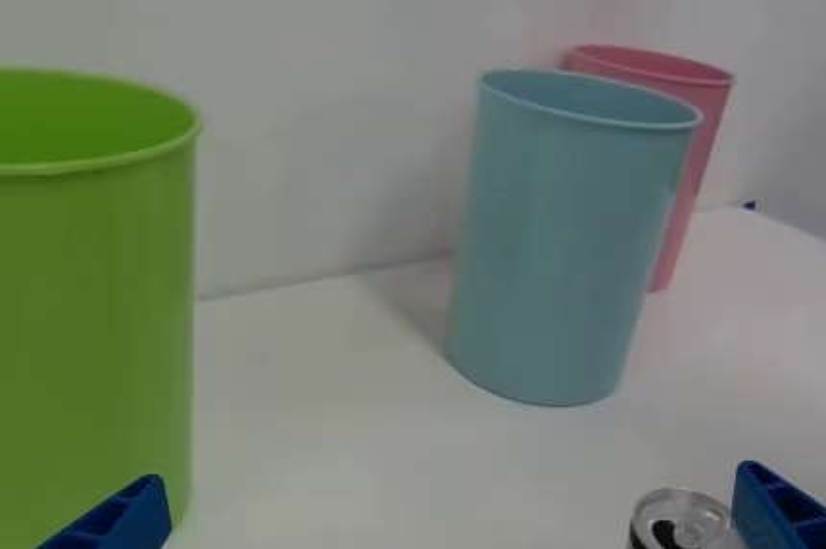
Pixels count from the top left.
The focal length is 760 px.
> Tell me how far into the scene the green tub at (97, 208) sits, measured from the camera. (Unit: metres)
approx. 0.292 m
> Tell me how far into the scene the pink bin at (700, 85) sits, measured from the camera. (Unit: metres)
approx. 0.685 m
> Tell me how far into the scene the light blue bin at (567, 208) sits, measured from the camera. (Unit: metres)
approx. 0.504 m
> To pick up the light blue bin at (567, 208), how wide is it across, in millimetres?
approx. 142 mm
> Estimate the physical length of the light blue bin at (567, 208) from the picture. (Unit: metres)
approx. 0.266 m
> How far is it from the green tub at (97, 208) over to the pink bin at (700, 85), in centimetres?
approx. 55.4 cm
